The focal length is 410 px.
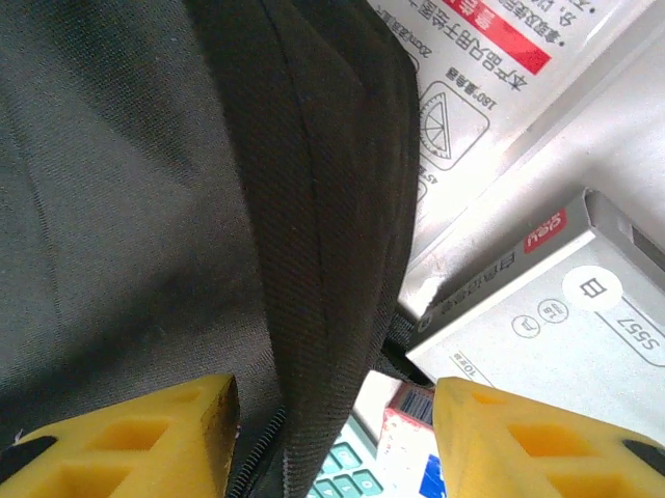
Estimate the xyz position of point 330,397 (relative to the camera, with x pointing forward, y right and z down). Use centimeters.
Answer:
(8.2, 0.0, 3.0)

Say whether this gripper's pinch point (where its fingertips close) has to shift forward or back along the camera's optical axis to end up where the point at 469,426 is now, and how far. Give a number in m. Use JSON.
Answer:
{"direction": "back", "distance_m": 0.022}

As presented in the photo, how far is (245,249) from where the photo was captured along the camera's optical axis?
0.16 m

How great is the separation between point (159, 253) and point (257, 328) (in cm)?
5.7

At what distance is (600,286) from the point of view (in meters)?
0.11

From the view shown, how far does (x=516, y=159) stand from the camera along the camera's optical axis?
14.0 cm

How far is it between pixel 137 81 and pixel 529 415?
160mm

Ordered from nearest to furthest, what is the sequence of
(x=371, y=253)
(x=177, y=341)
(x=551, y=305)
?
(x=371, y=253) → (x=551, y=305) → (x=177, y=341)

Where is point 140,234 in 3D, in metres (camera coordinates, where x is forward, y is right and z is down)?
(0.174, -0.081, -0.006)

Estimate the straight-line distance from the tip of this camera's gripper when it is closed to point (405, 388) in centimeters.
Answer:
12.2

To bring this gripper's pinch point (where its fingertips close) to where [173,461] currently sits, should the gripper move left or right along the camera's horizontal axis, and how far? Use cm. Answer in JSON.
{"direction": "left", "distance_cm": 2.5}

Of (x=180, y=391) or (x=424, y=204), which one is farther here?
(x=424, y=204)

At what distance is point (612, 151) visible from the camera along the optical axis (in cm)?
12.5

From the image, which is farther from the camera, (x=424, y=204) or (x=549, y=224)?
(x=424, y=204)

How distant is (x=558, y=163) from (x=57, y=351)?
225 millimetres

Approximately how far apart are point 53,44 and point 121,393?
135mm

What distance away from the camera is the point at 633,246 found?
115 millimetres

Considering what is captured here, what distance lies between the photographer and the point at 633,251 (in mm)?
113

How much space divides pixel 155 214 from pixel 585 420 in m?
0.16

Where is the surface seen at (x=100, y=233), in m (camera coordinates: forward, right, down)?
(0.177, -0.100, -0.007)

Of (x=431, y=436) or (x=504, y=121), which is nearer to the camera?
(x=504, y=121)

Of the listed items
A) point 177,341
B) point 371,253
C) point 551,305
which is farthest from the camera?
point 177,341

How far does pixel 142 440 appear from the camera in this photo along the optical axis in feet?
0.24

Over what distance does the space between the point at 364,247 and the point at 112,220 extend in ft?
0.43

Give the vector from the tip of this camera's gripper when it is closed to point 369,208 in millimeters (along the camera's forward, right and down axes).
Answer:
(3, 8, -43)

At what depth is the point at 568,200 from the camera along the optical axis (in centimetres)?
13.7

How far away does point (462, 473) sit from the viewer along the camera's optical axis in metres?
0.08
